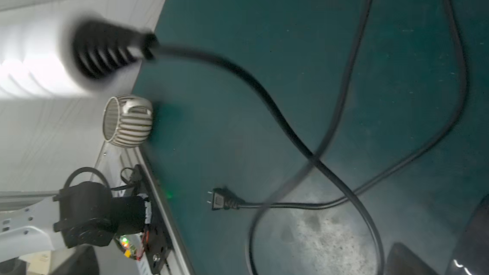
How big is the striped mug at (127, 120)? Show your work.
Real size: about 10.1 cm
Edges: (126, 147), (129, 95)
Size in pixels = sqrt((129 - 126)^2 + (147 - 95)^2) = 52 px
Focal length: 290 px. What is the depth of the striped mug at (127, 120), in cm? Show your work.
Distance from the camera = focal length * real size / size in pixels = 290 * 10.1 / 52 = 56.3 cm
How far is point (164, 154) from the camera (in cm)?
56.9
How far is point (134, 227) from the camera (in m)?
0.518
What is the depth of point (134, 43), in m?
0.115
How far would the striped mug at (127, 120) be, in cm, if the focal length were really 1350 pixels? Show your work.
Distance from the camera = focal length * real size / size in pixels = 1350 * 10.1 / 52 = 262.2 cm
